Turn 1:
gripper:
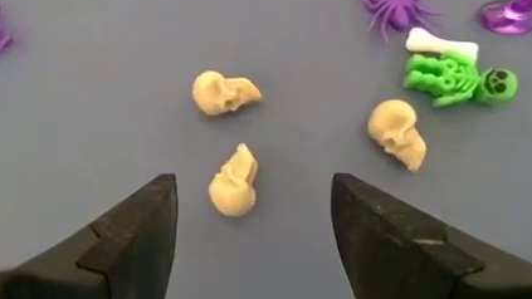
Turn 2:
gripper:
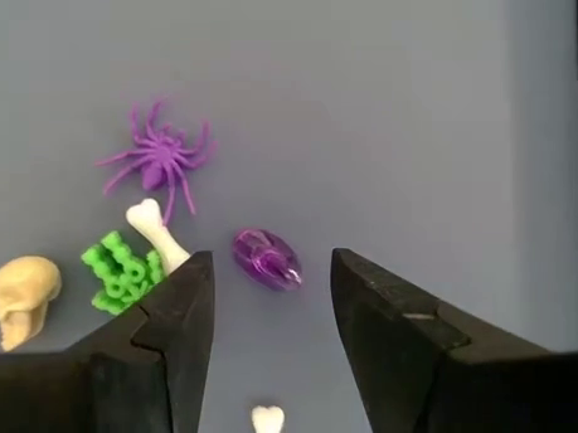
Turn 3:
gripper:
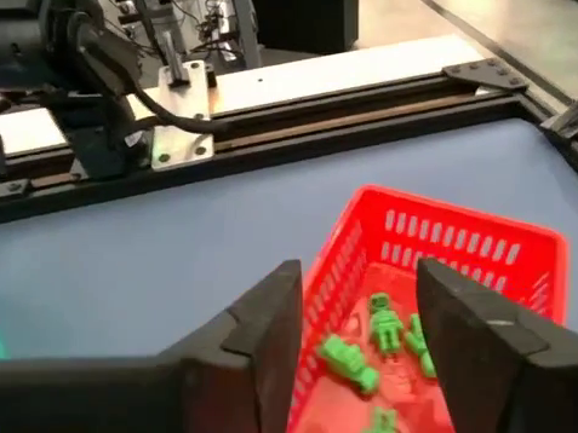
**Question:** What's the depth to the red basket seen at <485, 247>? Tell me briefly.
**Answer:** Close to 22.2 centimetres.

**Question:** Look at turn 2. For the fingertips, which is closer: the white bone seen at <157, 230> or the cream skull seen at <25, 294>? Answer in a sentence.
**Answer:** The white bone is the closer one.

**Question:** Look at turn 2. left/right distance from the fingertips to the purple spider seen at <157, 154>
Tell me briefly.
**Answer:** Should be 3.1 centimetres left.

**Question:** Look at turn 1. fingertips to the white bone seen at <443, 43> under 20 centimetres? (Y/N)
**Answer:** Y

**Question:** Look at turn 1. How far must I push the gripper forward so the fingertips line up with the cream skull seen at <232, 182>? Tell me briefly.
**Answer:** Looks like 2.9 centimetres.

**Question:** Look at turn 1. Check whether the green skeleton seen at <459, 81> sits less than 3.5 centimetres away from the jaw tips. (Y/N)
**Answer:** N

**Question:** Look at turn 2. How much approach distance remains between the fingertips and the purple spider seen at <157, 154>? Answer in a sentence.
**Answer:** That'd be 2.2 centimetres.

